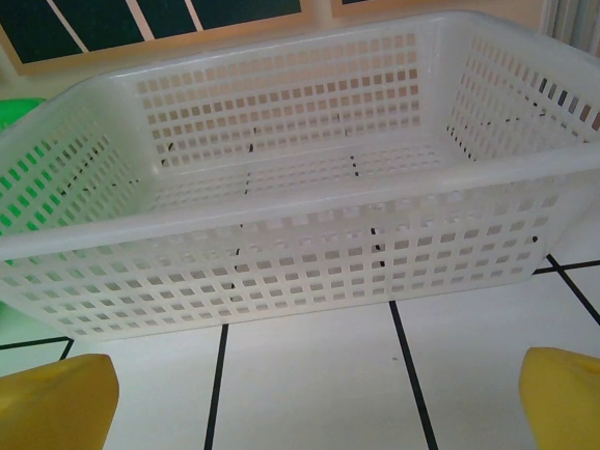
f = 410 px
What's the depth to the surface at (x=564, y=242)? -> The surface at (x=564, y=242) appears at a camera distance of 25.2 cm.
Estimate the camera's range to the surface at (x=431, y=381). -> The distance between the lens and the surface at (x=431, y=381) is 19.5 cm.
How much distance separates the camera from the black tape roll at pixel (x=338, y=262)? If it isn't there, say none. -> none
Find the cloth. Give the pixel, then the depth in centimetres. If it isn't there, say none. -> none
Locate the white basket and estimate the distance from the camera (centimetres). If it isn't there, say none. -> (x=285, y=218), 16.0 cm
